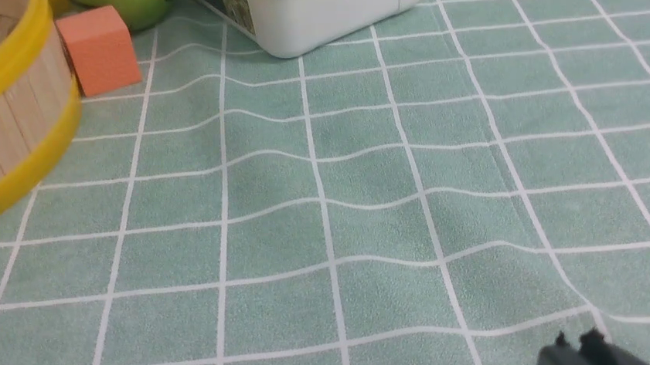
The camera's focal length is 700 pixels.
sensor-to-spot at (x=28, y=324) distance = 28cm
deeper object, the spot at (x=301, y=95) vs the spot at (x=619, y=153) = the spot at (x=301, y=95)
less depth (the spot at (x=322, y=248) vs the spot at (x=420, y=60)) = the spot at (x=322, y=248)
